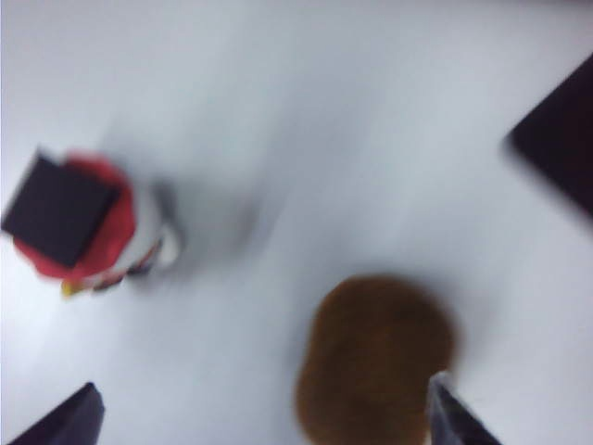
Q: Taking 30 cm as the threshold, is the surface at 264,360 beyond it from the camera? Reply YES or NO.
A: NO
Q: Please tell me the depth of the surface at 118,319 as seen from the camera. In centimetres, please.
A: Depth: 21.3 cm.
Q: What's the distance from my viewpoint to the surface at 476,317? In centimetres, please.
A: Somewhere near 18.8 cm.
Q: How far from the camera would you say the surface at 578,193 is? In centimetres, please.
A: 18.7 cm from the camera.
